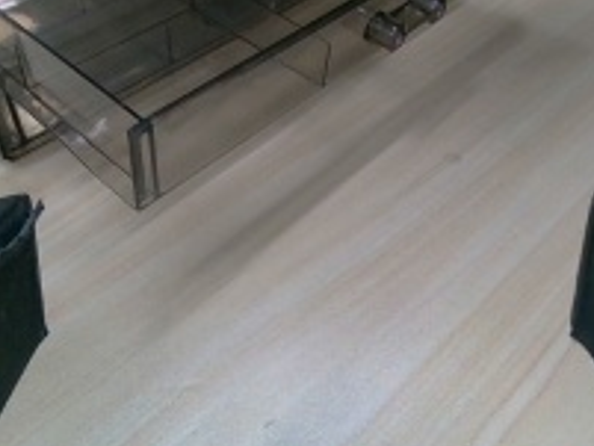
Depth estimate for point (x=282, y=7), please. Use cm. 30.1 centimetres
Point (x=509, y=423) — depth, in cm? 17.1 centimetres
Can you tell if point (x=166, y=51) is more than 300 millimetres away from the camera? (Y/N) N
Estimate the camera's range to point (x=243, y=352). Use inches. 7.1 inches
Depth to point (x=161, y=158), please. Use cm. 16.7 centimetres
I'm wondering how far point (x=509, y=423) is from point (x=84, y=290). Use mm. 124 millimetres
